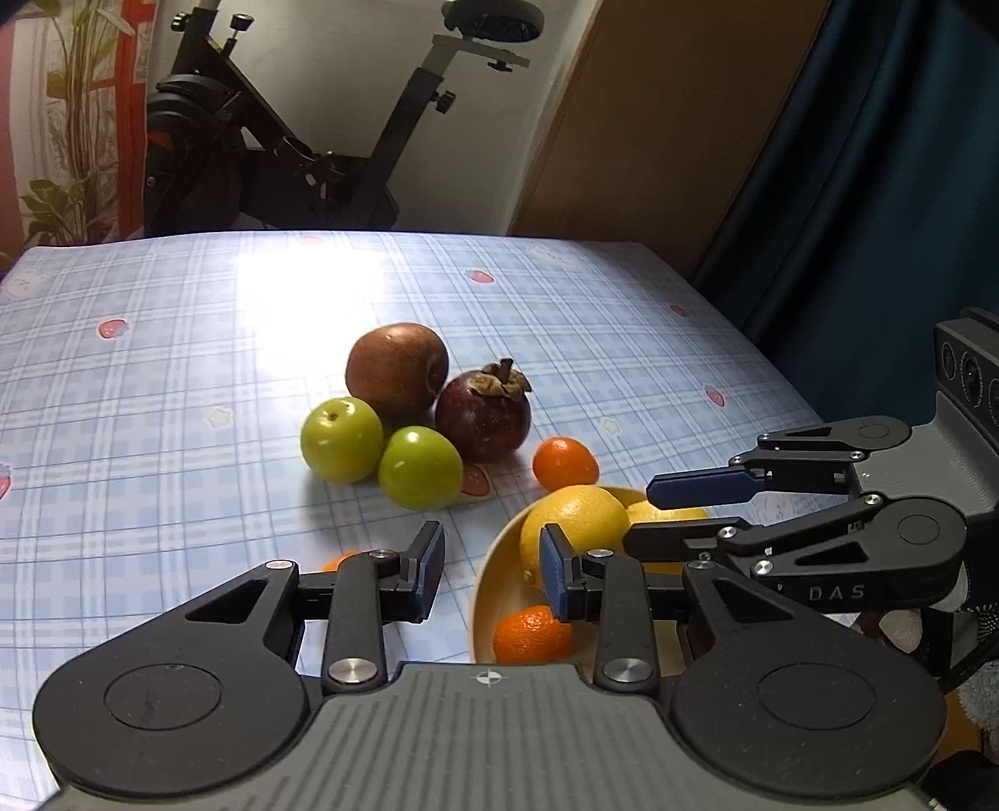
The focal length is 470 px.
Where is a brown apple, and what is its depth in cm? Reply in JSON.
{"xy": [397, 367], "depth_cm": 25.0}
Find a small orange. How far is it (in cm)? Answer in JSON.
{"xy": [525, 637], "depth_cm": 18.2}
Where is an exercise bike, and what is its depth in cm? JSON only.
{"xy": [203, 173], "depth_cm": 77.1}
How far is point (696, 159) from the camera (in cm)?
54.8
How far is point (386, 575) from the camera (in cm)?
9.9
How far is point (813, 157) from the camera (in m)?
0.466
